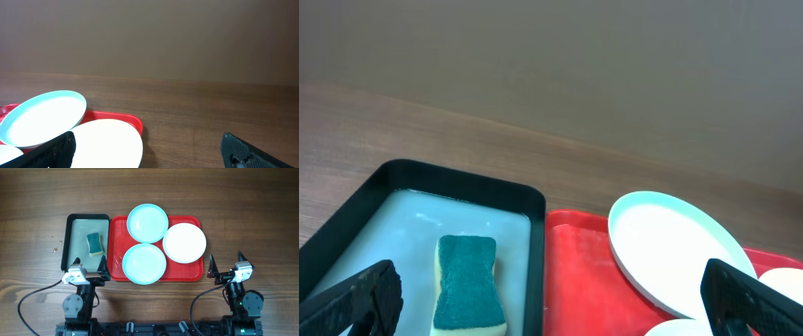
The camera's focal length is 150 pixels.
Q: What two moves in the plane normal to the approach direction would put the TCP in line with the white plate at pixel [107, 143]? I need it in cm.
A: The offset is 8.5 centimeters left and 17.1 centimeters down.
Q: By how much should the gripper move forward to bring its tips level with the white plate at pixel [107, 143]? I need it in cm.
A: 16.1 centimeters forward.
